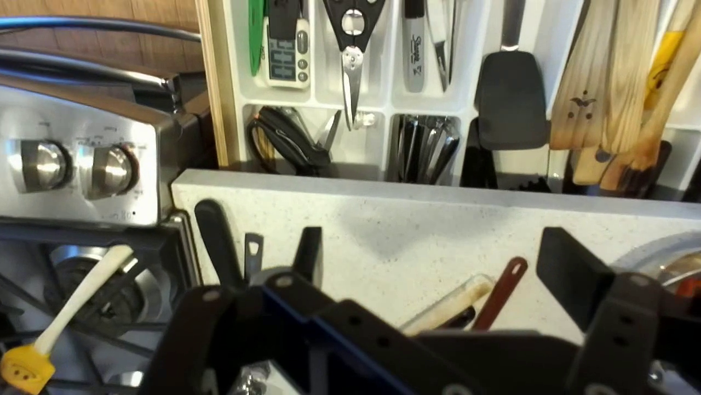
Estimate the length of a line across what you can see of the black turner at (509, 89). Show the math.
Physical span ≈ 15.4 cm
Opposite edges: (503, 25), (515, 149)
Span in pixels = √((515 - 503)² + (149 - 25)²) = 125 px
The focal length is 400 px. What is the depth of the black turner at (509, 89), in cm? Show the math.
Depth = focal length · physical span / span in pixels = 400 · 15.4 / 125 = 49.3 cm
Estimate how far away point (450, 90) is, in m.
0.521
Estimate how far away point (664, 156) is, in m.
0.519
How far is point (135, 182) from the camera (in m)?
0.421
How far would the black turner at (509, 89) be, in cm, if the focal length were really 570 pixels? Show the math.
Depth = focal length · physical span / span in pixels = 570 · 15.4 / 125 = 70.2 cm
